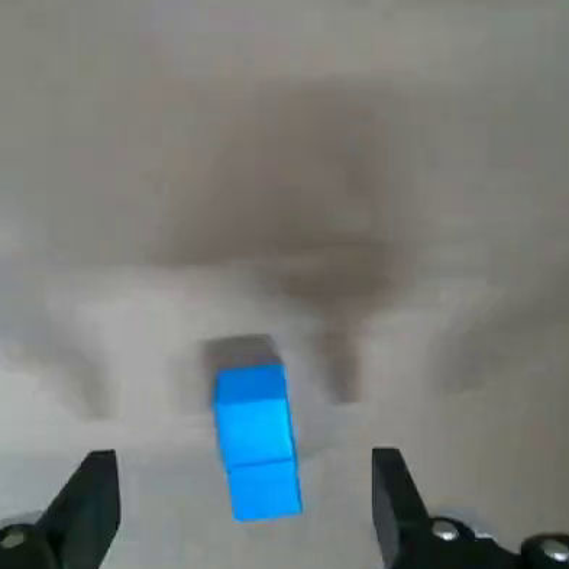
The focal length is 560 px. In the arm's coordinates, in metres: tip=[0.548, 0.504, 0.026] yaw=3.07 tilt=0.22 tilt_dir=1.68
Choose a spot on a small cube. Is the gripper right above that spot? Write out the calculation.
Small cube: pixel (264, 488)
Where the gripper would land: (249, 462)
Error right in the image ≈ 0.004 m
Error up in the image ≈ -0.003 m
Image right, in the arm's axes = (cos(yaw), sin(yaw)) = (cos(3.07), sin(3.07)) = (-0.997, 0.072)
Image up, in the arm's axes = (-sin(yaw), cos(yaw)) = (-0.072, -0.997)
Move = error right · image right + error up · image up = 0.004 · (-0.997, 0.072) + (-0.003) · (-0.072, -0.997) = (-0.004, 0.003) m
Target = tip + move = (0.548, 0.504) + (-0.004, 0.003) = (0.544, 0.507) m
Distance to move = √((-0.004)² + 0.003²) = 0.005 m
Lined up (within 0.02 m)? 0.005 < 0.02, so yes
